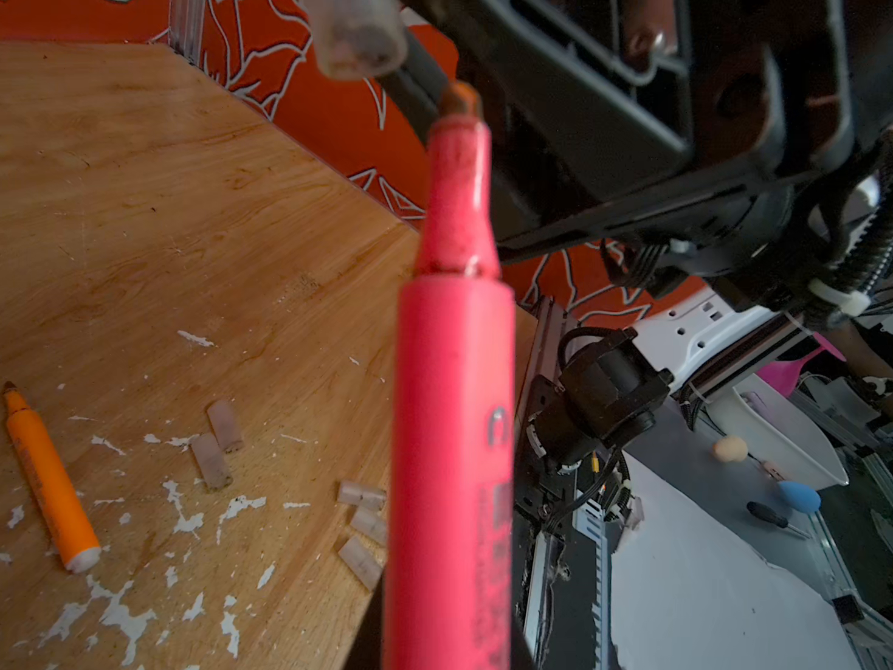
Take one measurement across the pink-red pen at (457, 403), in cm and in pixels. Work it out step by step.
True size ≈ 1.4 cm
Edges: (394, 403), (514, 404)
Size in pixels = √((514 − 394)² + (404 − 403)²) = 120 px
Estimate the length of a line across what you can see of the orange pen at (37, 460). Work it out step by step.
True size ≈ 12.3 cm
Edges: (3, 387), (88, 570)
Size in pixels = √((88 − 3)² + (570 − 387)²) = 202 px
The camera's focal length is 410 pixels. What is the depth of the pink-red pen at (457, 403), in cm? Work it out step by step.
Distance = focal length × true size / size in pixels = 410 × 1.4 / 120 = 4.8 cm
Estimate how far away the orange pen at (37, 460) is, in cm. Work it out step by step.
Distance = focal length × true size / size in pixels = 410 × 12.3 / 202 = 25.0 cm
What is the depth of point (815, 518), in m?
0.671
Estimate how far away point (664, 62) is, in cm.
8.3
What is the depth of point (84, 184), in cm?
39.0
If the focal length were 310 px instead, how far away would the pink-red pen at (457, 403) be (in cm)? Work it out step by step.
Distance = focal length × true size / size in pixels = 310 × 1.4 / 120 = 3.6 cm
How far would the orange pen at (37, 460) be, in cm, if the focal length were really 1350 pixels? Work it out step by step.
Distance = focal length × true size / size in pixels = 1350 × 12.3 / 202 = 82.2 cm
